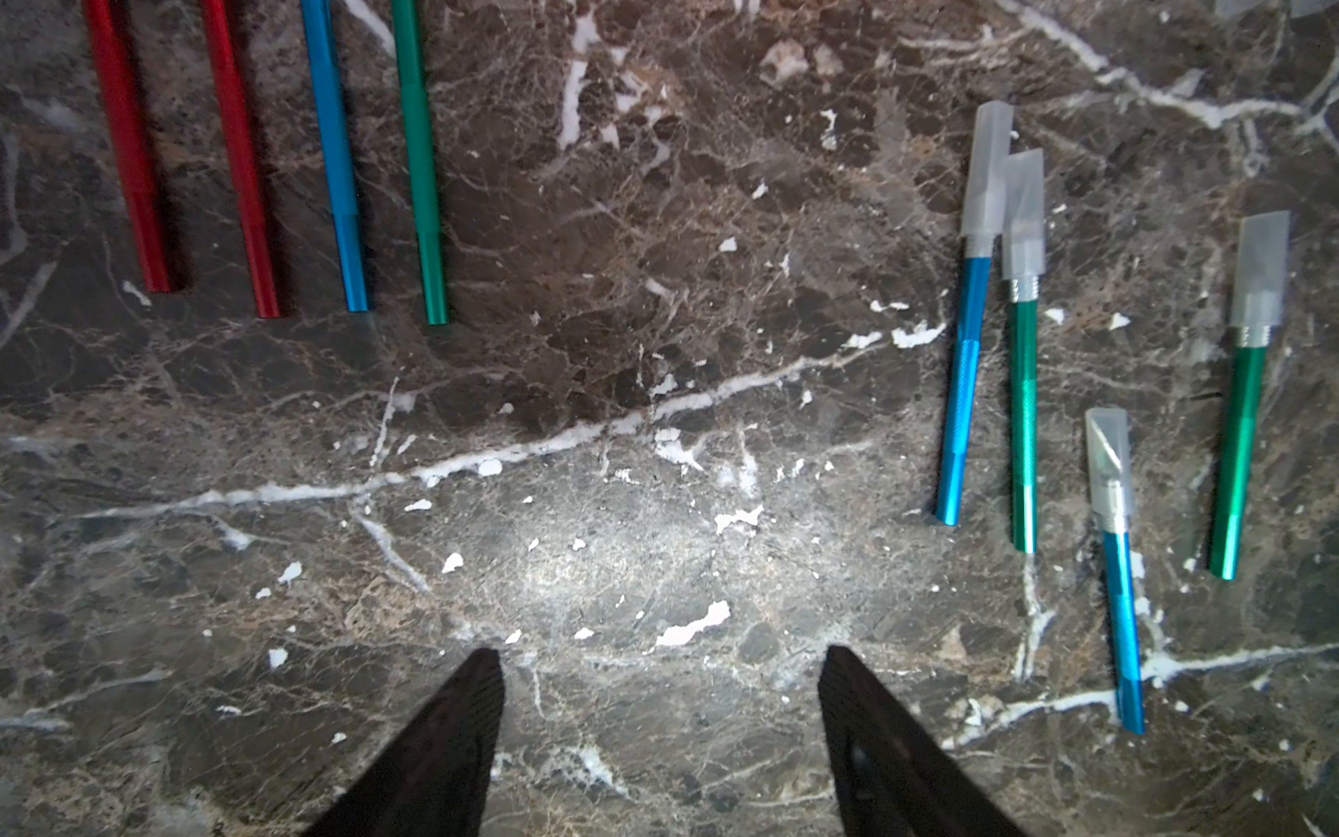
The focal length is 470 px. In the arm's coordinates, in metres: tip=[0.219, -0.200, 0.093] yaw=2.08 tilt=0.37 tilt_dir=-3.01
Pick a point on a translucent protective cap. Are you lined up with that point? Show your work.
Translucent protective cap: pixel (983, 207)
Where the gripper would land: (626, 522)
Error right in the image ≈ 0.124 m
Error up in the image ≈ 0.106 m
Image right, in the arm's axes = (cos(yaw), sin(yaw)) = (cos(2.08), sin(2.08)) = (-0.487, 0.873)
Image up, in the arm's axes = (-sin(yaw), cos(yaw)) = (-0.873, -0.487)
Move = error right · image right + error up · image up = 0.124 · (-0.487, 0.873) + 0.106 · (-0.873, -0.487) = (-0.153, 0.057) m
New position = tip + move = (0.219, -0.200) + (-0.153, 0.057) = (0.066, -0.143) m
Length of the move = √((-0.153)² + 0.057²) = 0.163 m
Lined up (within 0.02 m)? 0.163 ≥ 0.02, so no
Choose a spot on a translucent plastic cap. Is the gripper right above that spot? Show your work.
Translucent plastic cap: pixel (1025, 172)
Where the gripper would land: (626, 522)
Error right in the image ≈ 0.139 m
Error up in the image ≈ 0.117 m
Image right, in the arm's axes = (cos(yaw), sin(yaw)) = (cos(2.08), sin(2.08)) = (-0.487, 0.873)
Image up, in the arm's axes = (-sin(yaw), cos(yaw)) = (-0.873, -0.487)
Move = error right · image right + error up · image up = 0.139 · (-0.487, 0.873) + 0.117 · (-0.873, -0.487) = (-0.170, 0.064) m
New position = tip + move = (0.219, -0.200) + (-0.170, 0.064) = (0.049, -0.136) m
Length of the move = √((-0.170)² + 0.064²) = 0.182 m
Lined up (within 0.02 m)? 0.182 ≥ 0.02, so no
